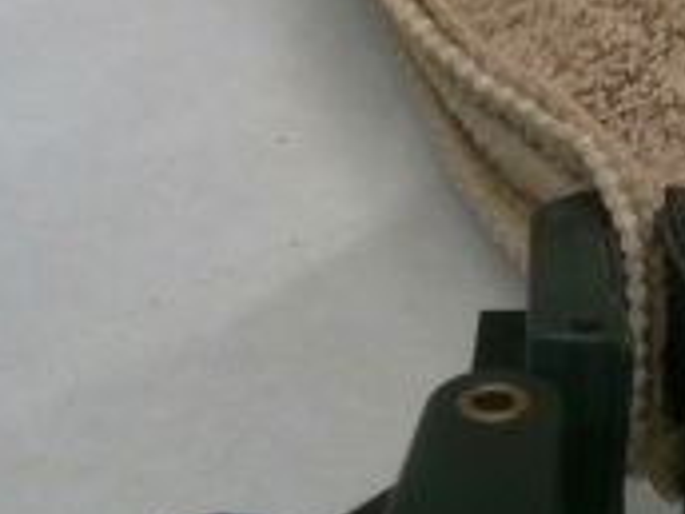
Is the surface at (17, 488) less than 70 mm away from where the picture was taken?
no
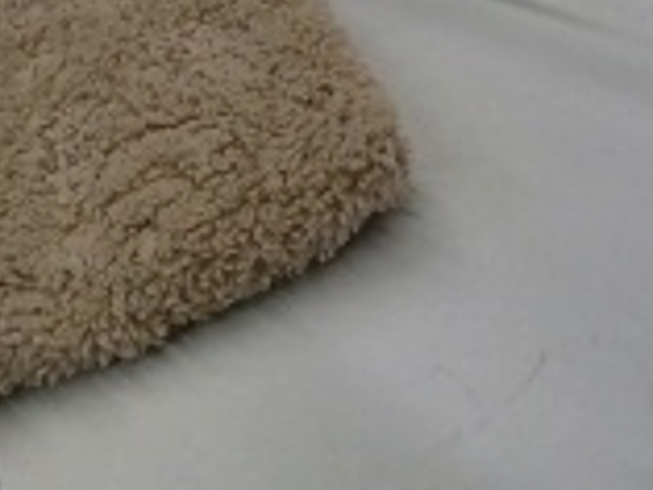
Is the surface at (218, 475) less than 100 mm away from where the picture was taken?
no
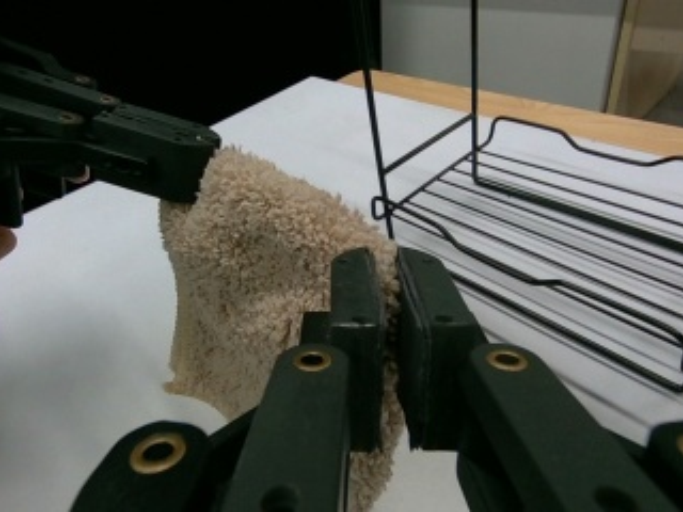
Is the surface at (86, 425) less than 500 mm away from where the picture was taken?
yes
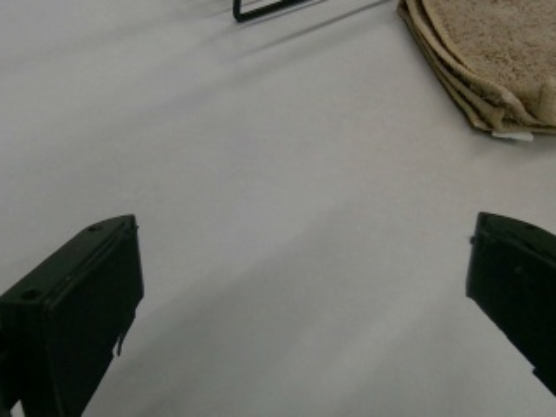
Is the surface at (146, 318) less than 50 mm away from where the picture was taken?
no
